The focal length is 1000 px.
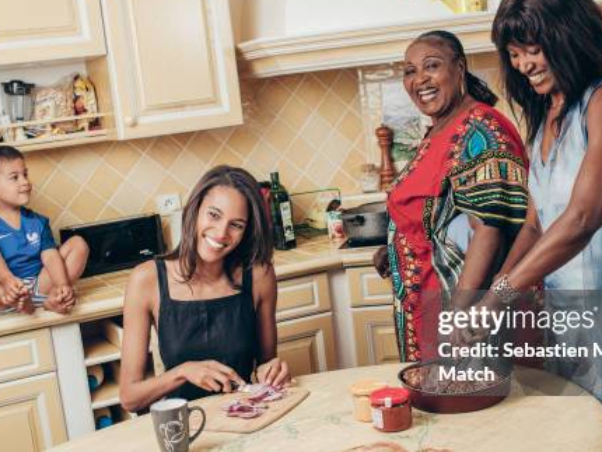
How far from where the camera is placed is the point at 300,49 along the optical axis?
12.1 feet

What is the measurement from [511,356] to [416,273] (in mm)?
382

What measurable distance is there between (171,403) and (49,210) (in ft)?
6.80

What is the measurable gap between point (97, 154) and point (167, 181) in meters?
0.29

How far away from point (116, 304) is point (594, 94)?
5.80 feet

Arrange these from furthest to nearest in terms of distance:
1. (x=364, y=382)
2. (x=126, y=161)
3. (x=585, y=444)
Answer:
1. (x=126, y=161)
2. (x=364, y=382)
3. (x=585, y=444)

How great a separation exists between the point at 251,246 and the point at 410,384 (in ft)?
2.10

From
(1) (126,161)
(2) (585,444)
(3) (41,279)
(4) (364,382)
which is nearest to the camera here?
(2) (585,444)

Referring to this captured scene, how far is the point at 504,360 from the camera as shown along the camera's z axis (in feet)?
6.66

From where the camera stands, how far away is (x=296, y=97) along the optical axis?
4.16 m

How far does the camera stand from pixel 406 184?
2.69m

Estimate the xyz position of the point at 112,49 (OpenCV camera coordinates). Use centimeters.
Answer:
(-65, -61, 350)

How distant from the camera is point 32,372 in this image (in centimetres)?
322

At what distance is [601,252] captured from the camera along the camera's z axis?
2149mm

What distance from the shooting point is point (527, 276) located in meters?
2.16

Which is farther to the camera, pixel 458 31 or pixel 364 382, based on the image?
pixel 458 31

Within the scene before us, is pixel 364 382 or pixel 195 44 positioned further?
pixel 195 44

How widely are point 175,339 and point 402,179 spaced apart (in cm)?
77

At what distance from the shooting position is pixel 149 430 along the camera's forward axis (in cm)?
206

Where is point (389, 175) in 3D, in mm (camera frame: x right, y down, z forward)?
(366, -208, 4111)

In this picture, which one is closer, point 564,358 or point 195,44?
point 564,358

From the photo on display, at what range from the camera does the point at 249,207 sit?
2407 millimetres

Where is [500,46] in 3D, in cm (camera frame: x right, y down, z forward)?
(45, -41, 227)
